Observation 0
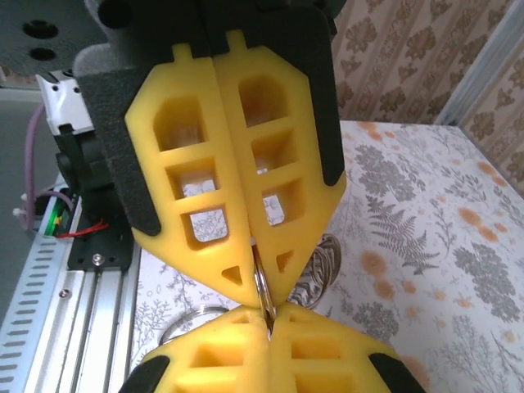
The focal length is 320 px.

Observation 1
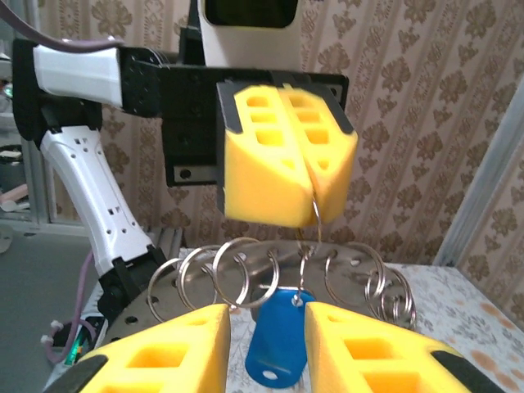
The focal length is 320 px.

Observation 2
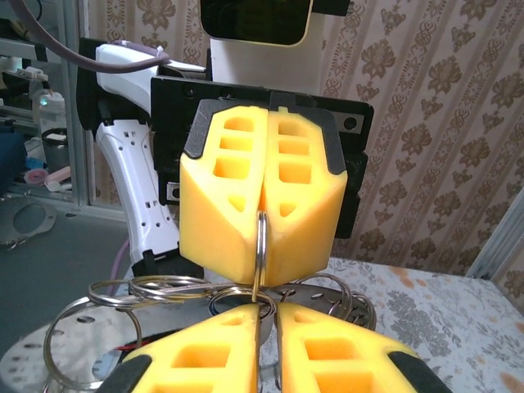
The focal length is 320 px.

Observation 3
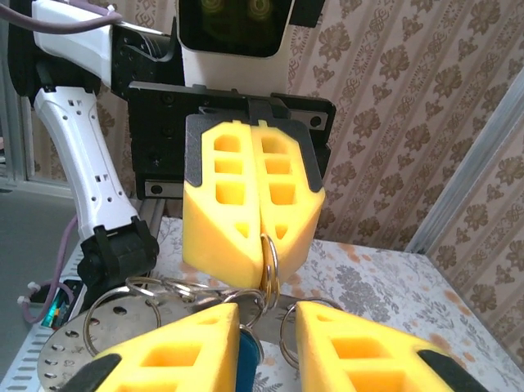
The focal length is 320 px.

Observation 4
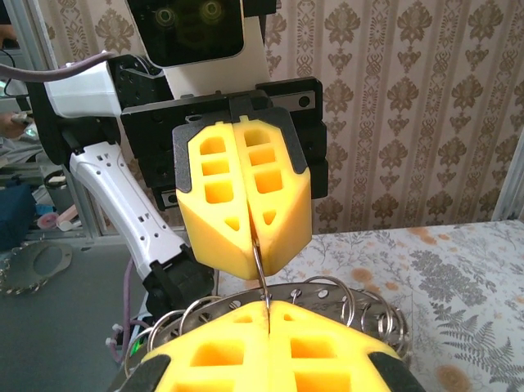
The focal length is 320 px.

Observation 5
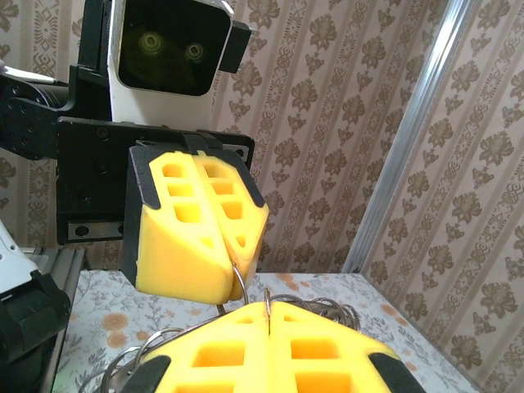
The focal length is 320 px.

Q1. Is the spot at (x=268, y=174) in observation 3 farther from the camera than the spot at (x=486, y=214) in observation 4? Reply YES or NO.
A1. NO.

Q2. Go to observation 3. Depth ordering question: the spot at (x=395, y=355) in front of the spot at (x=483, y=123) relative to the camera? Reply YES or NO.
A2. YES.

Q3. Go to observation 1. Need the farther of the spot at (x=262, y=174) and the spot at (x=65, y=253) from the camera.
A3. The spot at (x=65, y=253).

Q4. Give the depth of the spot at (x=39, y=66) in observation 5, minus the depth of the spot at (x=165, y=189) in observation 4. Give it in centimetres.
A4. 35.6 cm.

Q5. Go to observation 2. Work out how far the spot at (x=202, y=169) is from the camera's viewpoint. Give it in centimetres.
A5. 9.1 cm.

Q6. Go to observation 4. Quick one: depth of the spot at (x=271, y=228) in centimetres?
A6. 10.5 cm.

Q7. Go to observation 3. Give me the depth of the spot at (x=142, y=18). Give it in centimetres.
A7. 56.2 cm.

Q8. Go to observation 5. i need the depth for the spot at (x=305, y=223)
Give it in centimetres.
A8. 86.7 cm.

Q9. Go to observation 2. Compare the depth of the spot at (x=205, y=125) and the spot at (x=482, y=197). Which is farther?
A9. The spot at (x=482, y=197).

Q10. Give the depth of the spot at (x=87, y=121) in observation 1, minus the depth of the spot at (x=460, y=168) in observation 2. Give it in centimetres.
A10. -31.3 cm.

